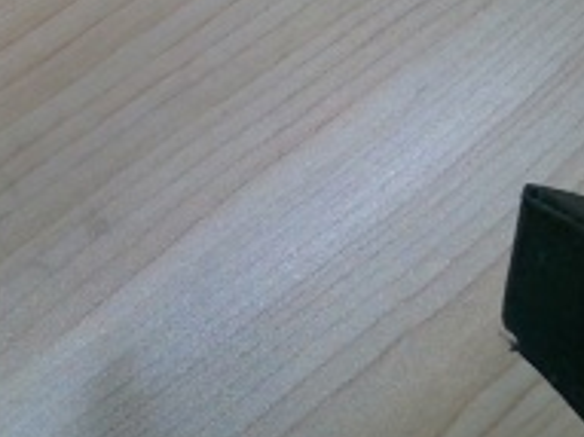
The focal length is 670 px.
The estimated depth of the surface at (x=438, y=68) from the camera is 17.5 cm.
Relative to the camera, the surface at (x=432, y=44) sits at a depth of 17.8 cm.
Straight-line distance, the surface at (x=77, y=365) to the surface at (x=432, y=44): 11.9 cm.
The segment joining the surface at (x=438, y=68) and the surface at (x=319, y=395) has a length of 8.7 cm.
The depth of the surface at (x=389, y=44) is 17.7 cm.
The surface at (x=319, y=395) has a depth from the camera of 14.4 cm.
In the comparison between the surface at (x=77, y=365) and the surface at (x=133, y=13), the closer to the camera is the surface at (x=77, y=365).
